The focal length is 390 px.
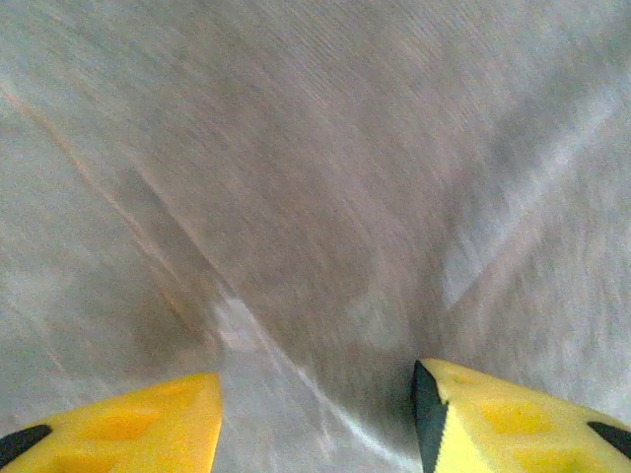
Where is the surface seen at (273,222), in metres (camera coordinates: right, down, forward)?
(-0.008, -0.003, 0.087)

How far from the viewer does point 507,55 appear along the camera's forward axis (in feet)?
0.264

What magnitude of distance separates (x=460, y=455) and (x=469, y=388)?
0.045 feet

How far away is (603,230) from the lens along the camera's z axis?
0.337 ft

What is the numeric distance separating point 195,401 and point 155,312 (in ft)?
0.081

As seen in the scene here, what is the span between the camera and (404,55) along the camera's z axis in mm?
77

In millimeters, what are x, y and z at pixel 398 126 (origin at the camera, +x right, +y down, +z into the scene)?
(19, -24, 83)

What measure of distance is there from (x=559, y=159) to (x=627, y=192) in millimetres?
24

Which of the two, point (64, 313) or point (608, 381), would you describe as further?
point (608, 381)

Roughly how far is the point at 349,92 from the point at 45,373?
0.318ft

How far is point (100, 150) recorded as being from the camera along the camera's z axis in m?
0.075

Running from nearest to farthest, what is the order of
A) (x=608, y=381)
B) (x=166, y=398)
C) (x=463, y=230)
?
(x=166, y=398) < (x=463, y=230) < (x=608, y=381)

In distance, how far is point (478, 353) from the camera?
11.4 cm

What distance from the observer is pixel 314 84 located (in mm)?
77

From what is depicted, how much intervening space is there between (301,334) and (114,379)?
48 mm

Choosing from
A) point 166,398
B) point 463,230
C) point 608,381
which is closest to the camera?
point 166,398

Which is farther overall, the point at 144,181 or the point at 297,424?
the point at 297,424

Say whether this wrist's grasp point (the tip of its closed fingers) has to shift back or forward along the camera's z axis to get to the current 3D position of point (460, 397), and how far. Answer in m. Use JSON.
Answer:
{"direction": "back", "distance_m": 0.022}

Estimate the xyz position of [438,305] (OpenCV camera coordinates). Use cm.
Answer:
(3.4, 1.8, 10.4)

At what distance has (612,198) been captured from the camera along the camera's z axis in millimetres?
99

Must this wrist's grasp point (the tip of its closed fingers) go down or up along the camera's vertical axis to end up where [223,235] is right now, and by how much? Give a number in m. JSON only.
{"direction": "up", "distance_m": 0.035}

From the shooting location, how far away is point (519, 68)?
3.22 inches

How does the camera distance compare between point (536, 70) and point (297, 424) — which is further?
point (297, 424)

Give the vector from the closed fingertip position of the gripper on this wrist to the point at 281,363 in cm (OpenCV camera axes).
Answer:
(-0.9, -0.1, 1.0)

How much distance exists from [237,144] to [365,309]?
53 millimetres

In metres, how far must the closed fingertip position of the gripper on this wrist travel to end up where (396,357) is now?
0.028

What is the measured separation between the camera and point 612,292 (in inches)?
4.44
